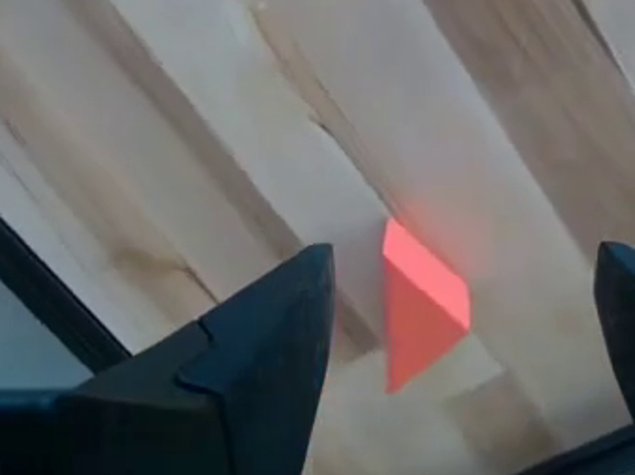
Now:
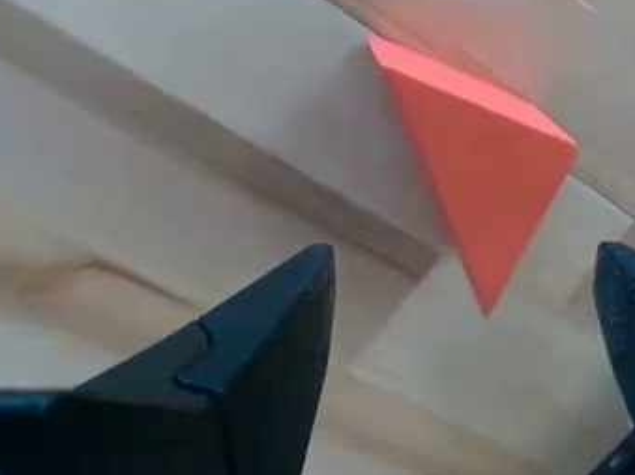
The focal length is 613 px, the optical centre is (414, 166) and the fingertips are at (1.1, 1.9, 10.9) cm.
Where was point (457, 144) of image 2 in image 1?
[405, 304]
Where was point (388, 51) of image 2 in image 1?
[393, 231]
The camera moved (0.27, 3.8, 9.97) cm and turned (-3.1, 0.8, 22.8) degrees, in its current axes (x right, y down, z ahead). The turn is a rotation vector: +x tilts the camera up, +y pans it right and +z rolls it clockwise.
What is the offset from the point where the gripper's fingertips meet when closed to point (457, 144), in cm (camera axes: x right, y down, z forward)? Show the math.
Match in image 1: (405, 304)
Lens distortion: small
Corrected for the turn = (405, 304) rotated by (3.1, -0.8, -22.8) degrees = (444, 265)
Disparity in y = 265 - 144 = 121 px
Pixels from centre = 265 - 166 = 99 px
Depth = (focal length * move down - pixels from centre * move ahead) / disparity = (613 * 3.8 - 99 * 9.97) / 121 = (2329.4 - 987.03) / 121 = 1342.37 / 121 = 11.1 cm
Right of the camera = (x - centre x) * depth / focal length = (457 - 414) * 11.1 / 613 = 0.8 cm
Down from the camera = (y - centre y) * depth / focal length = (144 - 166) * 11.1 / 613 = -0.4 cm
From the fingertips = (right, down, depth) - fingertips = (0.8, -0.4, 11.1) - (1.1, 1.9, 10.9) = (-0.3, -2.3, 0.2) cm
Between the fingers? no
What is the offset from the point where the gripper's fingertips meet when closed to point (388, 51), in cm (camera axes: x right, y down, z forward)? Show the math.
Match in image 1: (393, 231)
Lens distortion: small
Corrected for the turn = (393, 231) rotated by (3.1, -0.8, -22.8) degrees = (405, 203)
Disparity in y = 203 - 51 = 152 px
Pixels from centre = 203 - 166 = 37 px
Depth = (focal length * move down - pixels from centre * move ahead) / disparity = (613 * 3.8 - 37 * 9.97) / 152 = (2329.4 - 368.89) / 152 = 1960.51 / 152 = 12.9 cm
Right of the camera = (x - centre x) * depth / focal length = (388 - 414) * 12.9 / 613 = -0.5 cm
Down from the camera = (y - centre y) * depth / focal length = (51 - 166) * 12.9 / 613 = -2.4 cm
From the fingertips = (right, down, depth) - fingertips = (-0.5, -2.4, 12.9) - (1.1, 1.9, 10.9) = (-1.6, -4.3, 2.0) cm
Between the fingers? no
